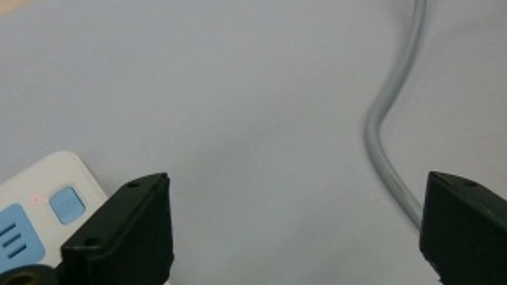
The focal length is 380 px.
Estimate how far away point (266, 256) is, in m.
0.178
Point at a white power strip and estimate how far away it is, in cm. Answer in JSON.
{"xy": [9, 231], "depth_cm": 16.0}
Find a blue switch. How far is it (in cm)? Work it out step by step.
Position in the image: (65, 201)
Endpoints: (56, 212), (79, 197)
Apparent size = sqrt((79 - 56)^2 + (212 - 197)^2) = 27 px
Physical size ≈ 1.1 cm
Depth = focal length * physical size / apparent size = 380 * 1.1 / 27 = 15.5 cm
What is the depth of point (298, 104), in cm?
22.7
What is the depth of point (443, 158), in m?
0.202
